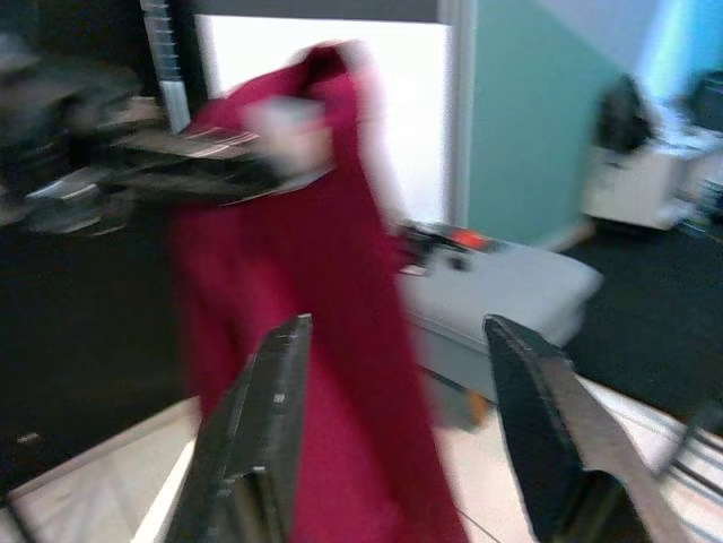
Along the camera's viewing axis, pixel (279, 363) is 87 millimetres out.
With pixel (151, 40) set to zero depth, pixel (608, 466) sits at -887 millimetres.
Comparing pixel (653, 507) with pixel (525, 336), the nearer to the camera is pixel (653, 507).
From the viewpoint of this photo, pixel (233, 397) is 80 millimetres away.
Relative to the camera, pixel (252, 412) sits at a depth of 77 millimetres.
